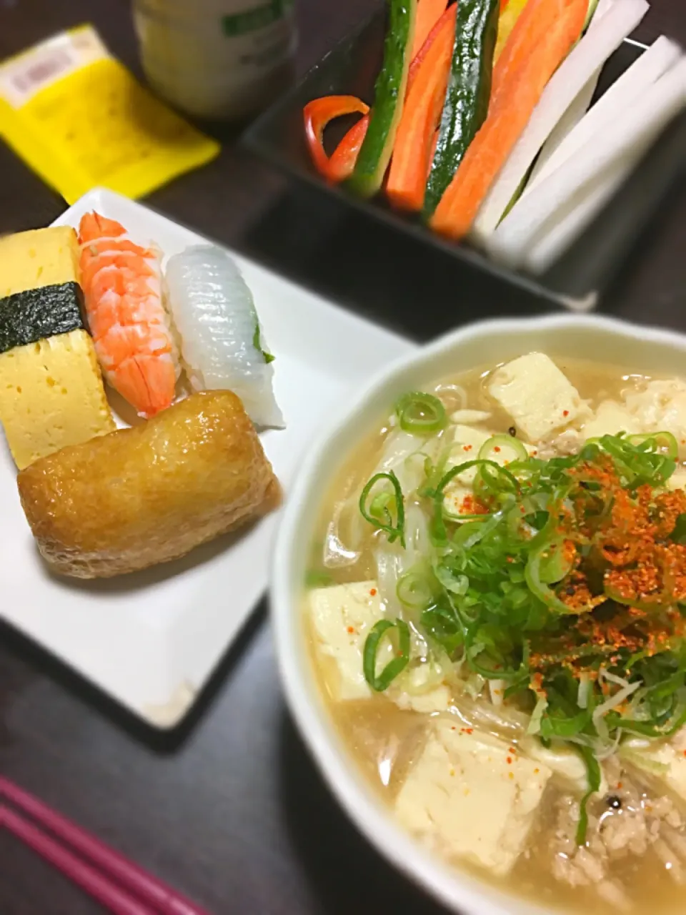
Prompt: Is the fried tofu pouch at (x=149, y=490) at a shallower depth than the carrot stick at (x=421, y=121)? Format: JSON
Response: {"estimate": true}

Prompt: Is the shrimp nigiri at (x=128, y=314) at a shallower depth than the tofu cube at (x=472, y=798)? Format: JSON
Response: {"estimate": false}

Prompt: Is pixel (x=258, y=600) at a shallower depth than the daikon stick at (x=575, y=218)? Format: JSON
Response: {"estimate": true}

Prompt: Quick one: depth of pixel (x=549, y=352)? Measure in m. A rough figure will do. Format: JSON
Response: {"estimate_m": 0.32}

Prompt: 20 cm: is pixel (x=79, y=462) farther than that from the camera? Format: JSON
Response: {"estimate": true}

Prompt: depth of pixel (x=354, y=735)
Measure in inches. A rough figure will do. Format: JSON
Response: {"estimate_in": 12}

